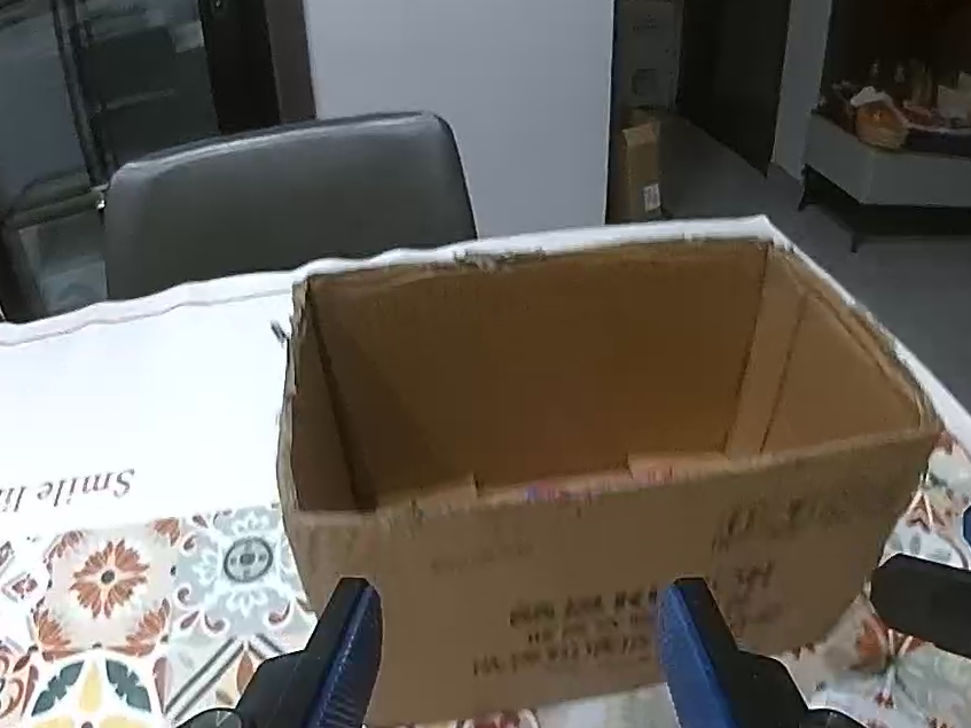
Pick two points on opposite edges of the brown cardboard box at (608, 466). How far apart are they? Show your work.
Real size: about 19.9 cm
Edges: (577, 250), (641, 683)
Size in pixels = sqrt((641 - 577)^2 + (683 - 250)^2) = 438 px
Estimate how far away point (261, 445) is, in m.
0.44
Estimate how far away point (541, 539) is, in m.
0.21
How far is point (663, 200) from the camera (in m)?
2.49
